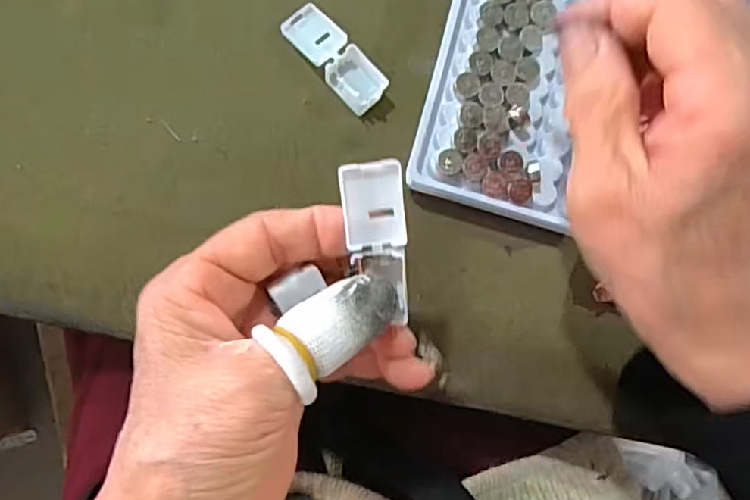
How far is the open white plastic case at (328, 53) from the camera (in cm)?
27.2
